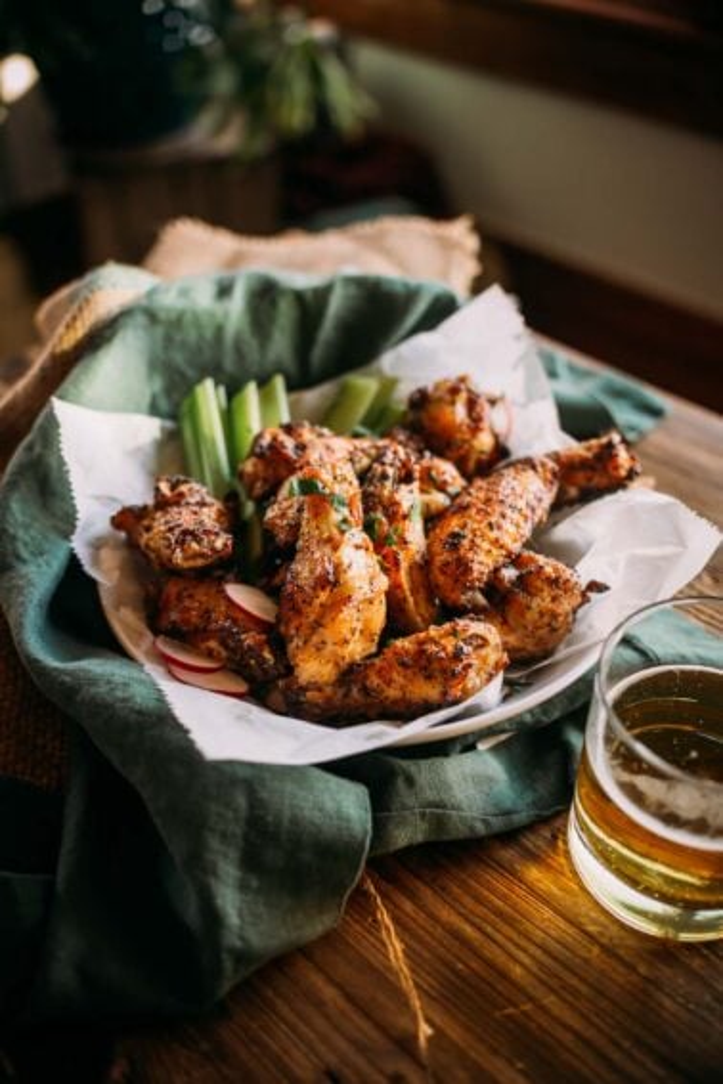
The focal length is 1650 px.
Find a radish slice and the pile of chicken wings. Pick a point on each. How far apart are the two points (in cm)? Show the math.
Radish slice: pixel (211, 681), depth ≈ 65.9 cm
Pile of chicken wings: pixel (379, 557), depth ≈ 68.3 cm
Offset across the image ≈ 8.4 cm
Depth offset = 68.3 - 65.9 = 2.4 cm
Distance = sqrt(offset across the image^2 + depth offset^2) = sqrt(8.4^2 + 2.4^2) = 8.7 cm
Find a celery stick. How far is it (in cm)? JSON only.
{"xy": [211, 438], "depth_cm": 77.8}
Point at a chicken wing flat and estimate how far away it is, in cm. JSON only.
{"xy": [402, 677], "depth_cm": 62.9}
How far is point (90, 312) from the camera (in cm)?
82.0
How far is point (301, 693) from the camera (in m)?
0.64
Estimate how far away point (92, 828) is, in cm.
61.9
